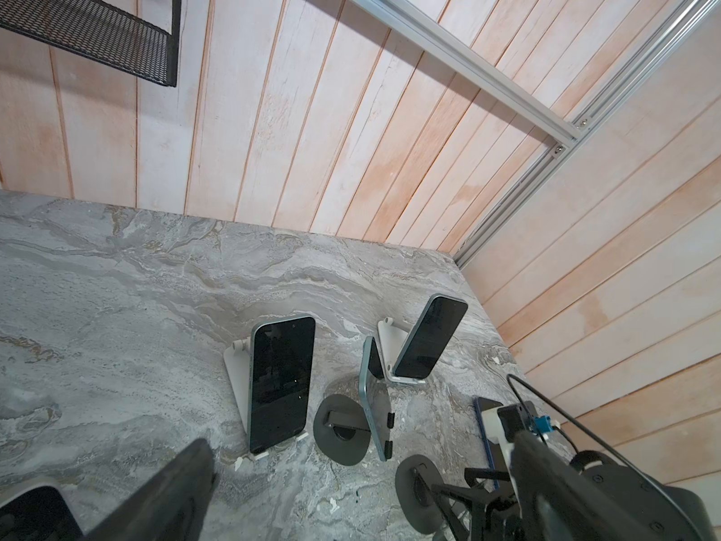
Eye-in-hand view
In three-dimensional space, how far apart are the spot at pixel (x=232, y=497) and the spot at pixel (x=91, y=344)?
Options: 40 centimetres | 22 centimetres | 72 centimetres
22 centimetres

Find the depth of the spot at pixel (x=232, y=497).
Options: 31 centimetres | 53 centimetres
31 centimetres

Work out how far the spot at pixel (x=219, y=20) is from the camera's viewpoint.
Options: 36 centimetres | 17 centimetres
36 centimetres

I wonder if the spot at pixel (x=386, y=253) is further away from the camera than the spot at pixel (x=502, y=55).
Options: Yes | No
Yes

